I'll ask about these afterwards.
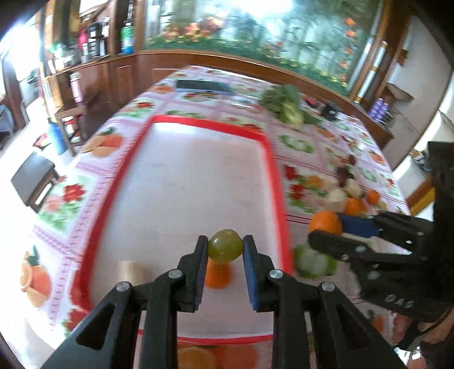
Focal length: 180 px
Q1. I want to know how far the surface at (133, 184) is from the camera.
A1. 20.7 centimetres.

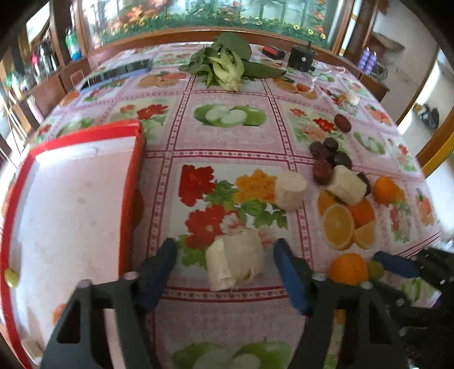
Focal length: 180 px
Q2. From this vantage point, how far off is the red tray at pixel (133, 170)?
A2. 11.5 centimetres.

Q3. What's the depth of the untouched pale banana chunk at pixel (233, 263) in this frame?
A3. 9.7 centimetres.

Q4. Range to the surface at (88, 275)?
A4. 9.6 centimetres.

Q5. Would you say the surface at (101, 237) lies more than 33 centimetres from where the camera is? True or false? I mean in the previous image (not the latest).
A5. False.

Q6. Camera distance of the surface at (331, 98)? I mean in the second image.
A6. 26.0 centimetres.

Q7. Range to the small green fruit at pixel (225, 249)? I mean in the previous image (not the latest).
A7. 10.8 centimetres.

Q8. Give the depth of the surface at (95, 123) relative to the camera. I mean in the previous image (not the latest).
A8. 71.2 centimetres.

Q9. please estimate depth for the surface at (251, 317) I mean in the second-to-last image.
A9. 14.4 centimetres.

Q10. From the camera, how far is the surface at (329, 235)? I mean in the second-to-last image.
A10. 11.7 centimetres.

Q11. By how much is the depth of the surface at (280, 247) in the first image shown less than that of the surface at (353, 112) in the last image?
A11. 6.9 centimetres.

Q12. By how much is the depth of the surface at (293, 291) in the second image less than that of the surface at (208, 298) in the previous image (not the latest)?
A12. 7.6 centimetres.

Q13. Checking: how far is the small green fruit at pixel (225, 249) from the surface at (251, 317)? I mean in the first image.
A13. 9.9 centimetres.

